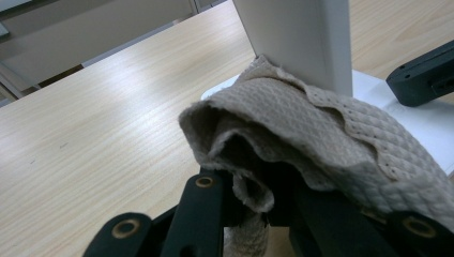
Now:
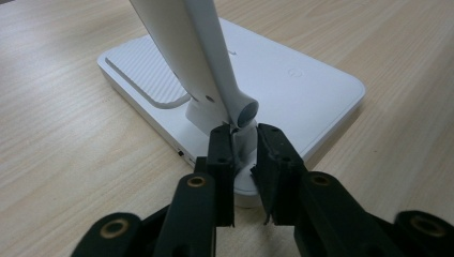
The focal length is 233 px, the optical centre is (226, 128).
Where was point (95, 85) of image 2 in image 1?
hidden
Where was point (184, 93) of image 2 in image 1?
hidden
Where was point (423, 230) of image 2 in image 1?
on the gripper
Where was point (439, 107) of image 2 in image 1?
out of view
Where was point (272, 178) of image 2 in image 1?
on the gripper
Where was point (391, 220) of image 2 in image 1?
on the gripper
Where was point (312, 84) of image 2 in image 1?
[408, 119]
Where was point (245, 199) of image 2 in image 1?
hidden
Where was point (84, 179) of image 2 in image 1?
hidden
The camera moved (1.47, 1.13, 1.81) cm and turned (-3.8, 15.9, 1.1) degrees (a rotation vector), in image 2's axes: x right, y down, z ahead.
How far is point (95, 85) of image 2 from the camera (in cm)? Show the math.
Same point in image 1: hidden, so can't triangulate
Estimated depth ≈ 19.0 cm
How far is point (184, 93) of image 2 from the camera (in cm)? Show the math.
Same point in image 1: hidden, so can't triangulate
Estimated depth ≈ 14.3 cm
